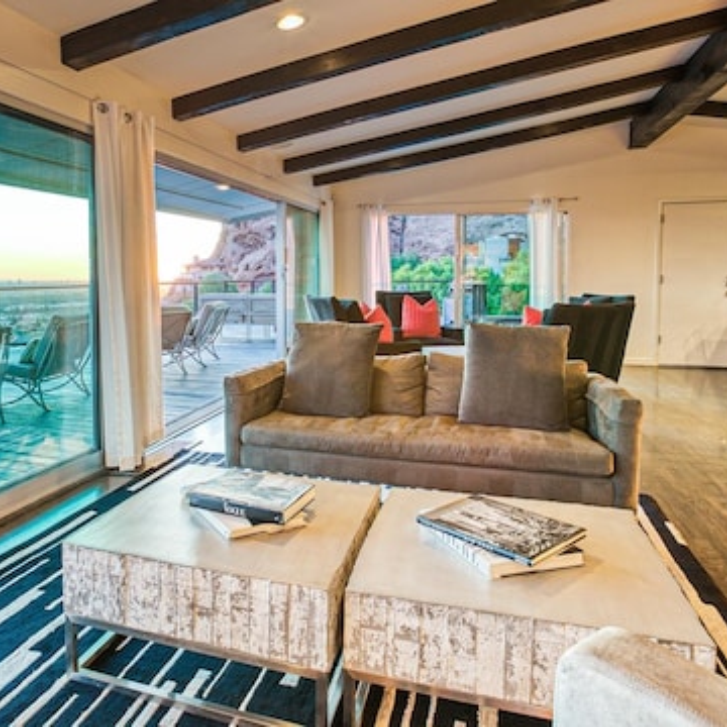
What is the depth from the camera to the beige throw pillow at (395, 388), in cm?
340.6
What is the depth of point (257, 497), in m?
1.96
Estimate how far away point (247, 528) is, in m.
1.86
